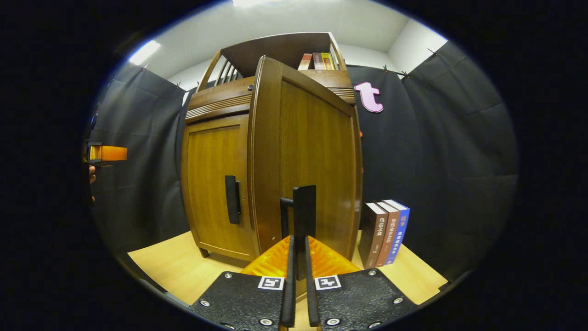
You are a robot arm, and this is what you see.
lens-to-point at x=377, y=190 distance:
84 centimeters
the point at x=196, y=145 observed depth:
41 centimeters
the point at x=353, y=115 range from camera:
36 centimeters
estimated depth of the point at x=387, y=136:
82 centimeters
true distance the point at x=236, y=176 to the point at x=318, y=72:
44 centimeters
